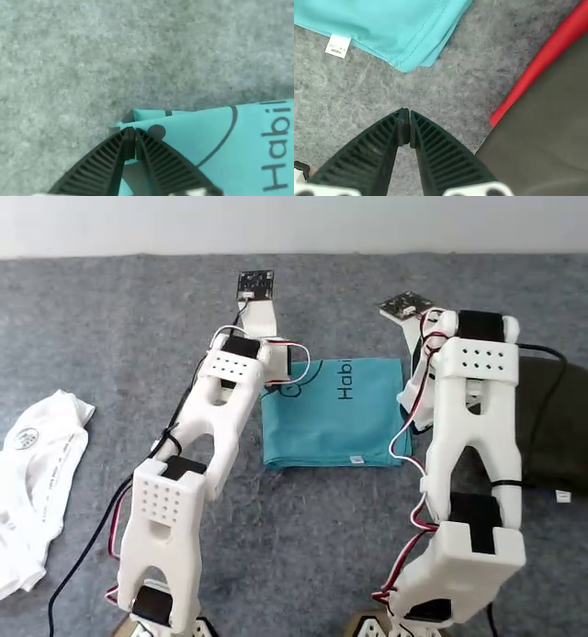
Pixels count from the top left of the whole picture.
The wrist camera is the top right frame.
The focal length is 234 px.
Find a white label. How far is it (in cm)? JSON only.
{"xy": [337, 45], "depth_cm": 18.9}
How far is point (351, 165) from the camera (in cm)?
8.7
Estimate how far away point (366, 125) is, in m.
0.23
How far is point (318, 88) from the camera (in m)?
0.21
